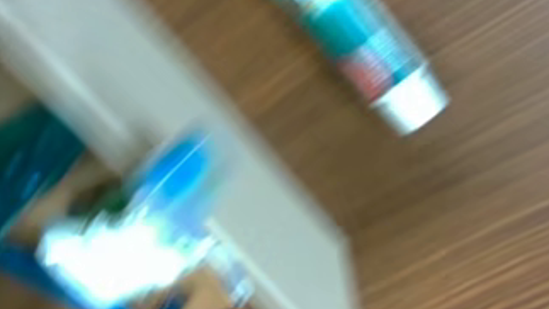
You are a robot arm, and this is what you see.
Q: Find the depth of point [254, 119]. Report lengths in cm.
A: 26.4 cm
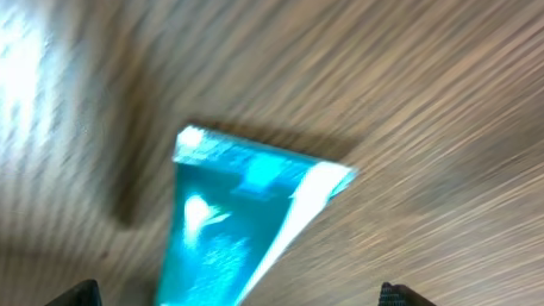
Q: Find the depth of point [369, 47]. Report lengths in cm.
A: 6.2 cm
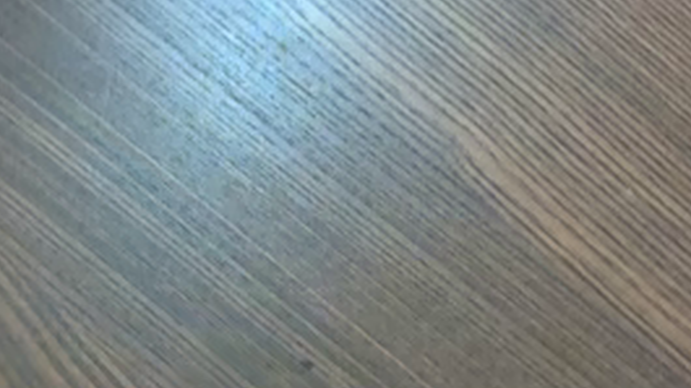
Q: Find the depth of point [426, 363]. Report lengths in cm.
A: 26.2 cm
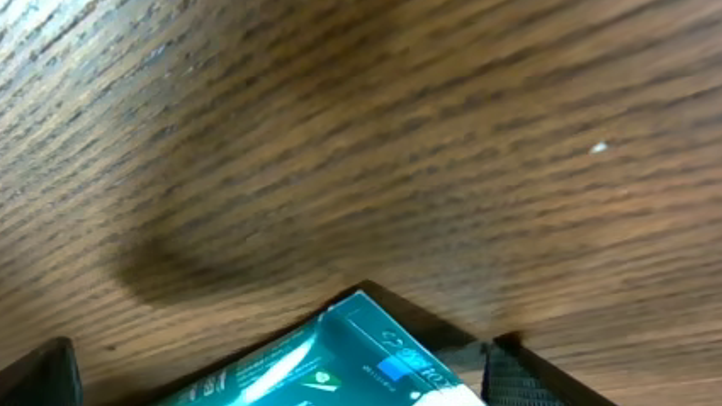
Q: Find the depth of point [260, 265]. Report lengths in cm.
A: 8.9 cm
